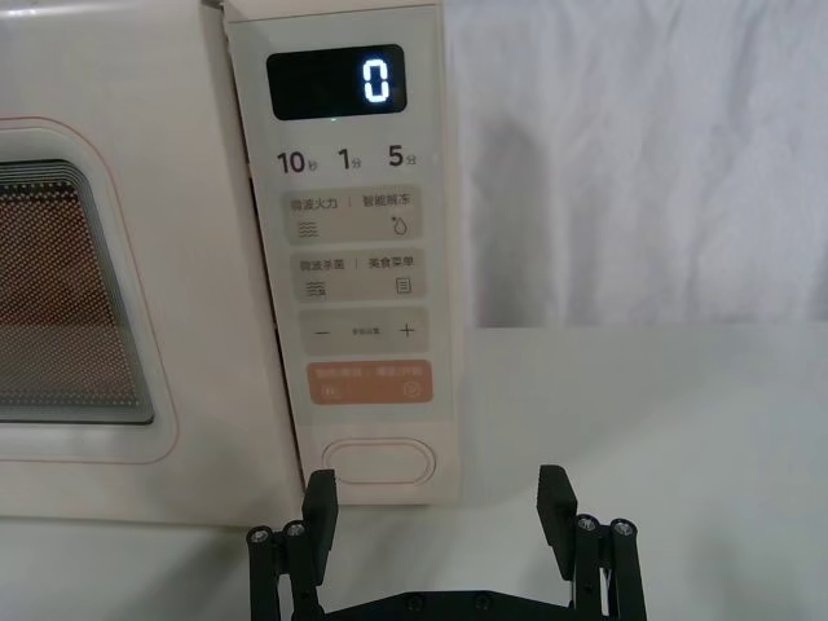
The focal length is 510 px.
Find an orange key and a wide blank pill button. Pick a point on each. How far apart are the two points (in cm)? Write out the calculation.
Orange key: at (369, 383), depth ≈ 24.2 cm
Wide blank pill button: at (381, 462), depth ≈ 26.0 cm
Offset across the image ≈ 4.3 cm
Depth offset = 26.0 - 24.2 = 1.8 cm
Total distance = √(offset across the image² + depth offset²) = √(4.3² + 1.8²) = 4.7 cm
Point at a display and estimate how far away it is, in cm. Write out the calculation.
Position in the image: (337, 84)
Edge pixels: (269, 89), (405, 77)
Size in the image = √((405 - 269)² + (89 - 77)²) = 137 px
Physical size ≈ 5.2 cm
Depth = focal length × physical size / size in the image = 510 × 5.2 / 137 = 19.4 cm
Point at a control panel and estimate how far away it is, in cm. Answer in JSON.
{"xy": [356, 247], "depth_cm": 21.7}
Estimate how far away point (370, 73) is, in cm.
19.1
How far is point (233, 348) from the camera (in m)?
0.24
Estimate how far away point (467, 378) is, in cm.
41.3
